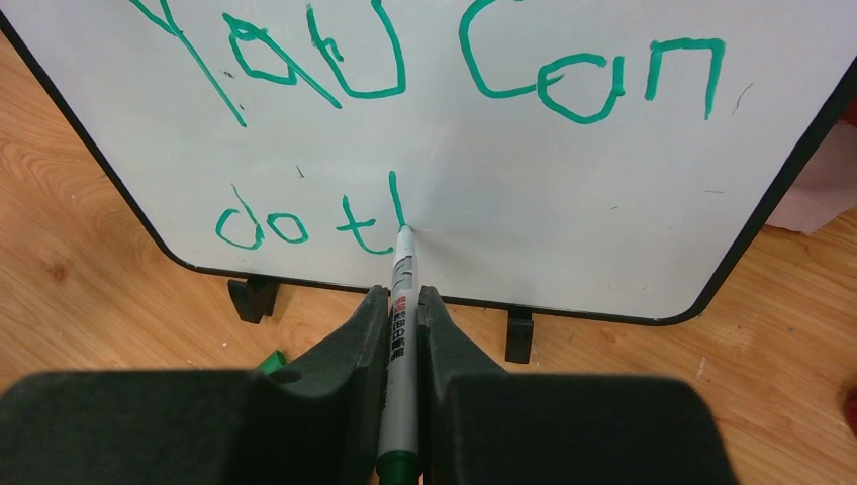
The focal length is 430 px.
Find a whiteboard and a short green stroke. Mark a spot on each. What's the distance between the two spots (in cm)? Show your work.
Whiteboard: pixel (581, 128), depth: about 15.9 cm
Short green stroke: pixel (325, 44), depth: about 15.4 cm
Difference in the image plane: about 9.8 cm
Depth difference = 15.9 - 15.4 = 0.5 cm
Distance = sqrt(difference in the image plane^2 + depth difference^2) = sqrt(9.8^2 + 0.5^2) = 9.8 cm
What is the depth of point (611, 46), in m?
0.138
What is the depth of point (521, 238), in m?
0.204
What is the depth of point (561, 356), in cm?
24.8
